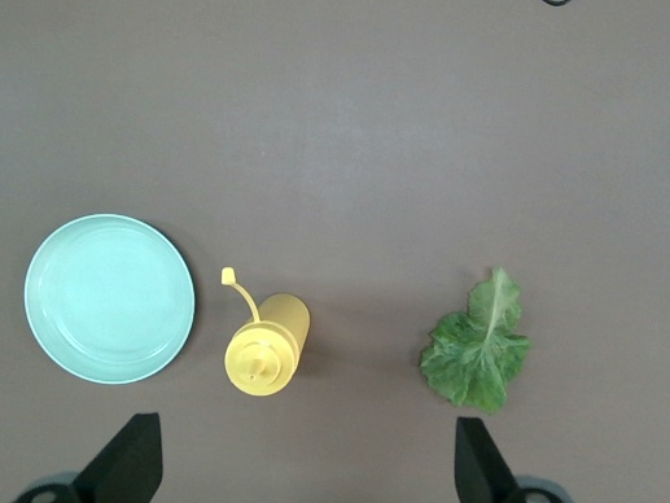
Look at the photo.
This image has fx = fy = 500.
> Compute the depth of the surface at [471, 253] in camera coordinates. Report lengths in inches. Leave out the unit.
23.0
> Estimate how far from the lens the surface at [57, 424] is. Report lengths in inches. Leave out the unit.
24.5
> What's the z-distance of the surface at [236, 109] from the camera? Report lengths in inches. Leave out the unit.
22.8
> What's the range from the camera to the surface at [118, 160]? Report lengths in inches. Leave out the unit.
23.2
> Distance, the surface at [236, 109] to the surface at [118, 160]? Report lengths in inches. Leave out the unit.
6.0
